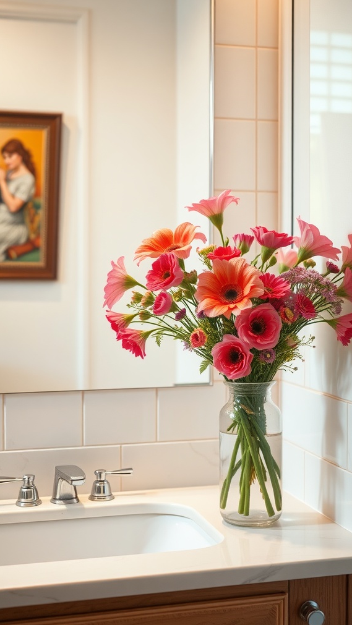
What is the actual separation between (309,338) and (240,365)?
314mm

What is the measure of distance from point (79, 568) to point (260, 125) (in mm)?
1003

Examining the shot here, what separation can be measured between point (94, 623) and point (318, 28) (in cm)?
113

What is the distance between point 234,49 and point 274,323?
730 millimetres

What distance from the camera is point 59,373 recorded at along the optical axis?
132 centimetres

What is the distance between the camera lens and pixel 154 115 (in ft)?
4.50

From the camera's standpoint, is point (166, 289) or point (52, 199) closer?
point (166, 289)

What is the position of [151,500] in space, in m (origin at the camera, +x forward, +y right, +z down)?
(1.27, -0.05, 0.39)

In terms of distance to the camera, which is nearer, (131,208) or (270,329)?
(270,329)

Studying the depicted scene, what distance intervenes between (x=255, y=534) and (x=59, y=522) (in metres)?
0.40

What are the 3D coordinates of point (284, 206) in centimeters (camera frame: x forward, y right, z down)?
(140, 24, -24)

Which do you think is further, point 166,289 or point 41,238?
point 41,238

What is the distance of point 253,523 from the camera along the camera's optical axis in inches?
43.9

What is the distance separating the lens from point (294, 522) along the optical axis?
115 centimetres

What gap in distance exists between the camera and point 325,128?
1.19 meters

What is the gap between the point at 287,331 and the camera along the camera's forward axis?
1.07 metres

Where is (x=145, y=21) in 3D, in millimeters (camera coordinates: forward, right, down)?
(1361, -66, -639)

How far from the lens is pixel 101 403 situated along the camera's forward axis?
1331 mm

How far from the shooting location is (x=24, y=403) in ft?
4.24

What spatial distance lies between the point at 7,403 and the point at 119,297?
14.1 inches

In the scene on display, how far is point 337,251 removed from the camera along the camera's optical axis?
106 cm
